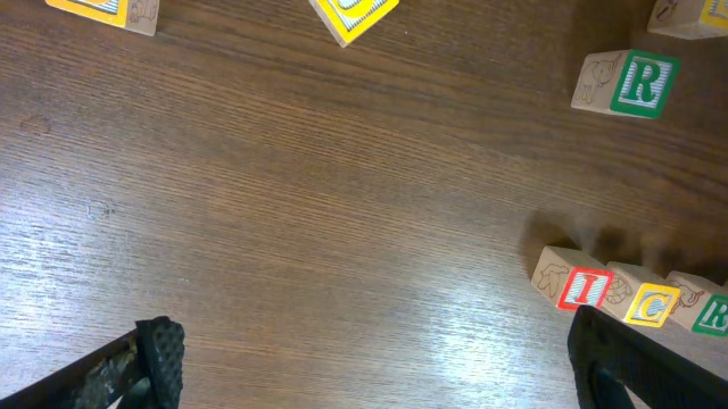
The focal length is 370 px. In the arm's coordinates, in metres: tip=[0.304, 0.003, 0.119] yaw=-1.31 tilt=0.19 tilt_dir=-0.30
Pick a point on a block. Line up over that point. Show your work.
Block: at (628, 77)
Where the gripper would land: (340, 197)
Offset right in the image ≈ 0.145 m
Offset up in the image ≈ 0.069 m
Image right, in the arm's axes = (cos(yaw), sin(yaw)) = (cos(-1.31), sin(-1.31)) = (0.258, -0.966)
Image up, in the arm's axes = (-sin(yaw), cos(yaw)) = (0.966, 0.258)
Move = offset right × image right + offset up × image up = 0.145 × (0.258, -0.966) + 0.069 × (0.966, 0.258) = (0.104, -0.122) m
New position = tip + move = (0.304, 0.003) + (0.104, -0.122) = (0.408, -0.119) m
Length of the move = √(0.104² + (-0.122)²) = 0.160 m
Lined up before the move (within 0.02 m)? 0.160 ≥ 0.02, so no
